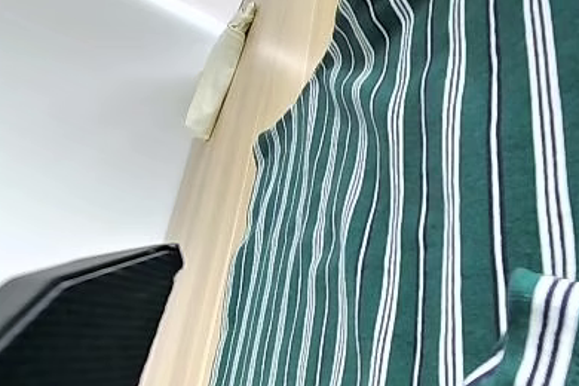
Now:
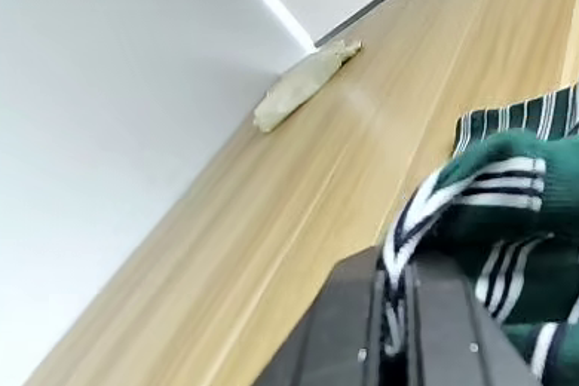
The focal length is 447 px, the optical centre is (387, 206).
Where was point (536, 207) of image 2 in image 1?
moved
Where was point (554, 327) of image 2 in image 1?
moved
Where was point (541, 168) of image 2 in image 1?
moved
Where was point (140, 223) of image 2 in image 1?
hidden
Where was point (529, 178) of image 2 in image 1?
moved
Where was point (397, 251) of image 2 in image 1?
moved
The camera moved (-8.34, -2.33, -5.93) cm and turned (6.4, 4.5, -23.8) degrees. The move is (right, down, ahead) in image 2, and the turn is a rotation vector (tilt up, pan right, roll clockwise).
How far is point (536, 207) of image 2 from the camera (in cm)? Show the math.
Match in image 1: it moved, so can't triangulate
Depth: about 8.4 cm
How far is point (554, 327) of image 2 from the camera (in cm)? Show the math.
Match in image 1: it moved, so can't triangulate
Depth: about 7.7 cm
